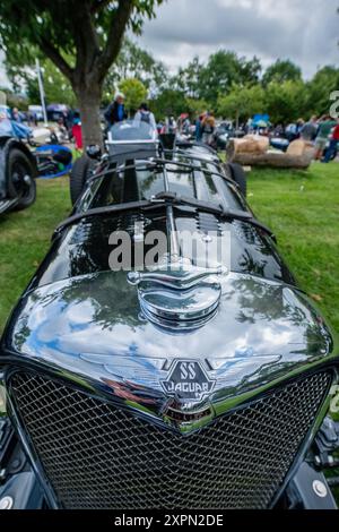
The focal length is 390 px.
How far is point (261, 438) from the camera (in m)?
1.674
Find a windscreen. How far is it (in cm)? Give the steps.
Location: (132, 131)
Endpoints: (110, 131), (155, 131)
Apparent span = 155 - 110 = 45 px
Actual span ≈ 46.8 cm
Depth = focal length * actual span / apparent span = 390 * 46.8 / 45 = 405.6 cm
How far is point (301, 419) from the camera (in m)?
1.724
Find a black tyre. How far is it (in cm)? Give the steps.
Location: (20, 179)
Endpoints: (17, 148), (25, 207)
Apparent span = sqrt((25 - 17)^2 + (207 - 148)^2) = 60 px
Actual span ≈ 75.5 cm
Depth = focal length * actual span / apparent span = 390 * 75.5 / 60 = 490.8 cm
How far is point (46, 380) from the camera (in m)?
1.616
